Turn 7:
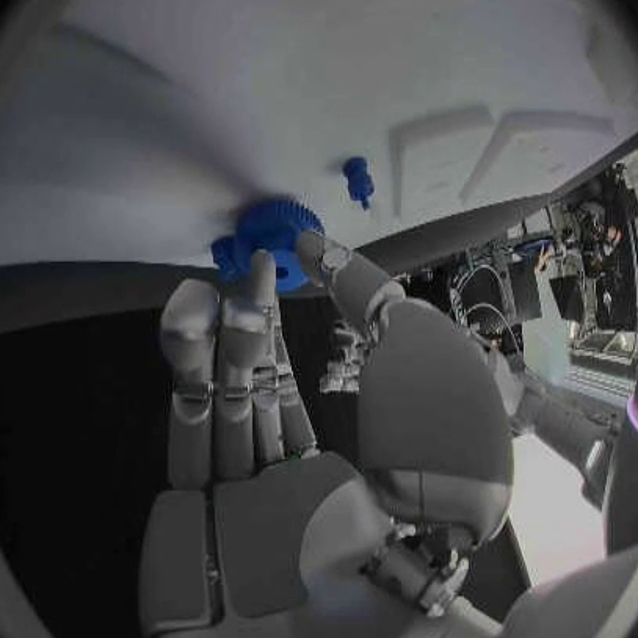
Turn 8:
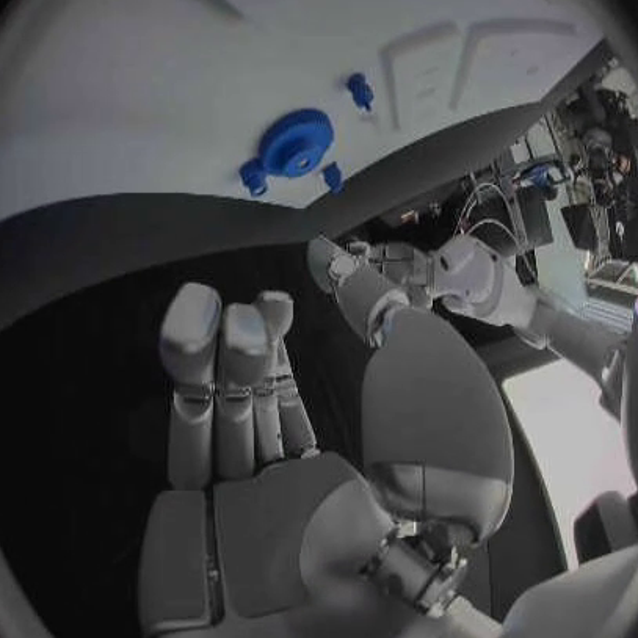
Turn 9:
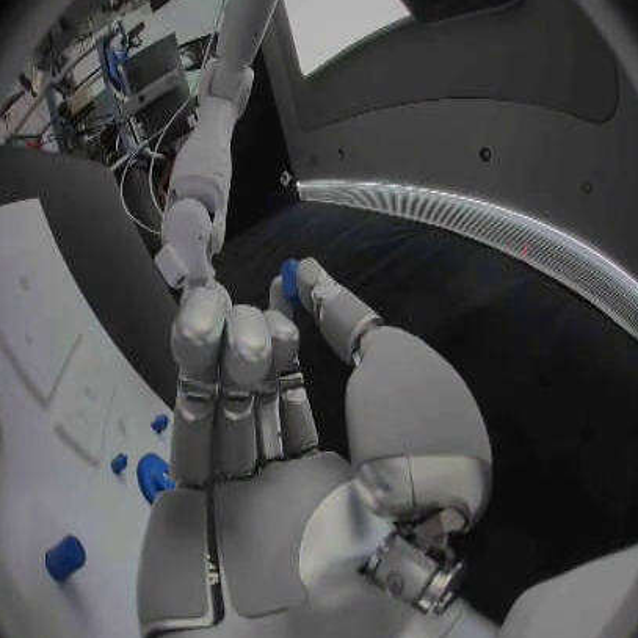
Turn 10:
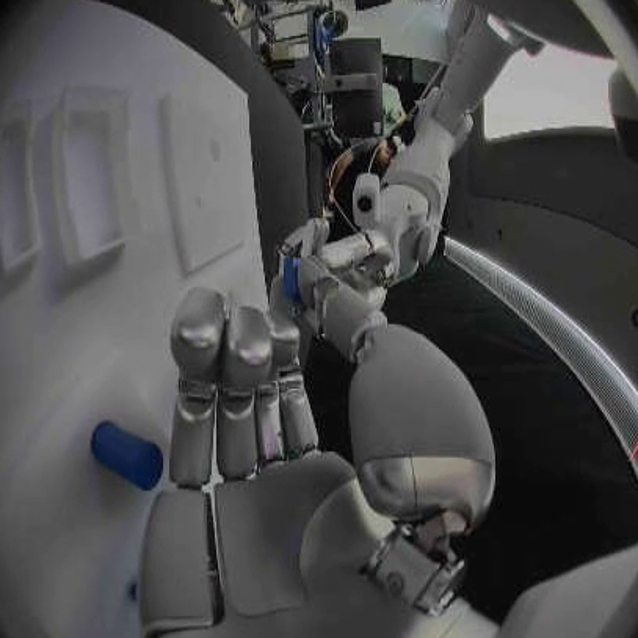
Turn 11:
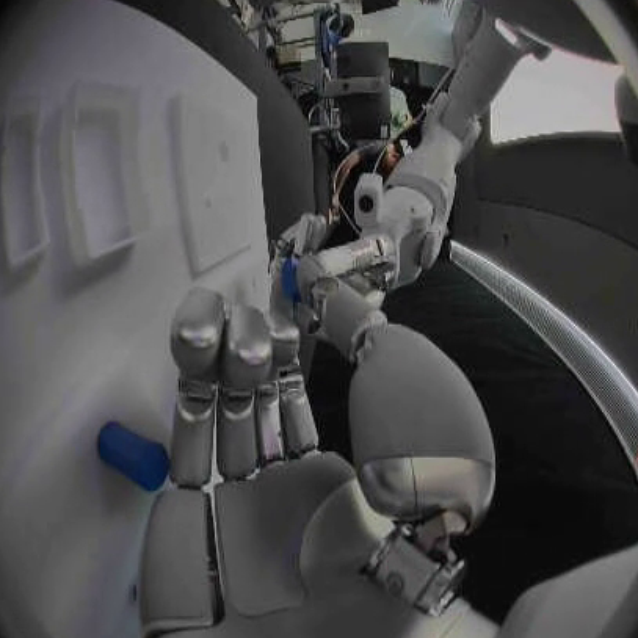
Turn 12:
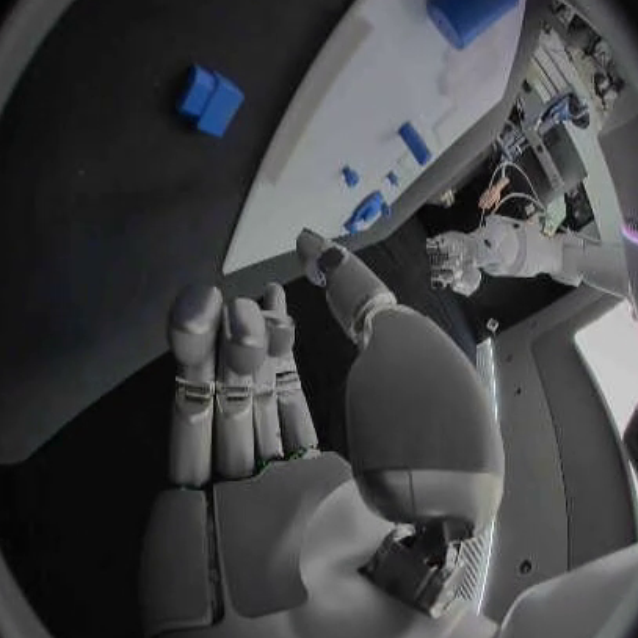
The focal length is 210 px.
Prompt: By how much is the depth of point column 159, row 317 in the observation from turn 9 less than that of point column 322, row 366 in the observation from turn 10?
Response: 29.6 in

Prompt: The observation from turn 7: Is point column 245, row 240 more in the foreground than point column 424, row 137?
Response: no

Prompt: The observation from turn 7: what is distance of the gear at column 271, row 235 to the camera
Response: ~4.5 in

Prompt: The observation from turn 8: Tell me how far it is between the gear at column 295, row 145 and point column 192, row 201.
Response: ~4.1 in

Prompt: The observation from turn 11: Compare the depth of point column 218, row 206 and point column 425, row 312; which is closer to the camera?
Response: point column 218, row 206

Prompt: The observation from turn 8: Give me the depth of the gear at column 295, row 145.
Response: ~5.4 in

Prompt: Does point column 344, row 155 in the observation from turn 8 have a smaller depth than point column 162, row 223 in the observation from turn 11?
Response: no

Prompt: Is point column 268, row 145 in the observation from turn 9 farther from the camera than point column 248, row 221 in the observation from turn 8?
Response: yes

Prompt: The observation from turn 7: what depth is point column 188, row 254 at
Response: ~5.3 in

